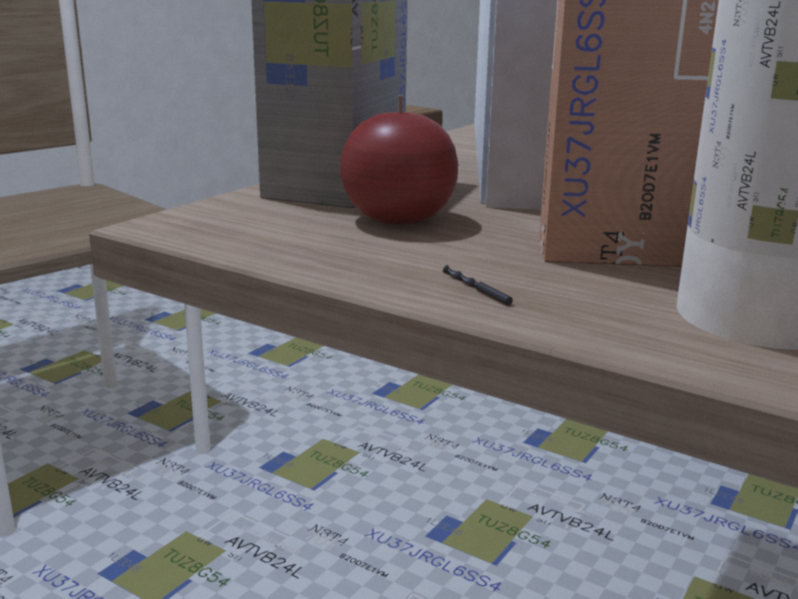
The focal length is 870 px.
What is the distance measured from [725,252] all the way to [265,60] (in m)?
0.318

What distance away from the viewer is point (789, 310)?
360 mm

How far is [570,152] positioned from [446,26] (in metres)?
3.532

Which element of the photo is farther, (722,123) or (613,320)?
(613,320)

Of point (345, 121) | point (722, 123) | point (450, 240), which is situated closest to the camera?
point (722, 123)

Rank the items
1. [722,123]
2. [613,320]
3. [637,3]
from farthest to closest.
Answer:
[637,3]
[613,320]
[722,123]

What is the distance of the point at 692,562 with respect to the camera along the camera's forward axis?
4.588ft

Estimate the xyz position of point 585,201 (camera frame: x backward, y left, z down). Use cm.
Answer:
(-45.5, -9.8, -5.1)

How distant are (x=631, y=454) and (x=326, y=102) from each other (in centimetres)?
133.5

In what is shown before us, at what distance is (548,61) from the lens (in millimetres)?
536

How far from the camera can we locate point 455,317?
0.393 metres

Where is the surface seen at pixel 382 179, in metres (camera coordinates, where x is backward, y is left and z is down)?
(-0.496, 0.010, -0.068)

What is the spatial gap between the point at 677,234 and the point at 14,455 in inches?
60.54

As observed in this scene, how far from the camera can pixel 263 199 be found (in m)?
0.584

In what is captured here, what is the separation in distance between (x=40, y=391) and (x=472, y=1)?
2721 millimetres

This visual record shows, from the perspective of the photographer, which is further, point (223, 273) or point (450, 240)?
point (450, 240)

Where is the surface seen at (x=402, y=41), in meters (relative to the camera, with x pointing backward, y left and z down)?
(-0.610, -0.002, -0.181)

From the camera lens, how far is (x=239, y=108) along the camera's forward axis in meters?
3.171

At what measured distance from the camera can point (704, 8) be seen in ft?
1.368

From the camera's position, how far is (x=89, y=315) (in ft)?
7.647

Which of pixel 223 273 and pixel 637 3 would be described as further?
pixel 223 273

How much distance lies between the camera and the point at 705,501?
1.561 metres

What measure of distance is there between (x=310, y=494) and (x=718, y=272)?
1.281 metres
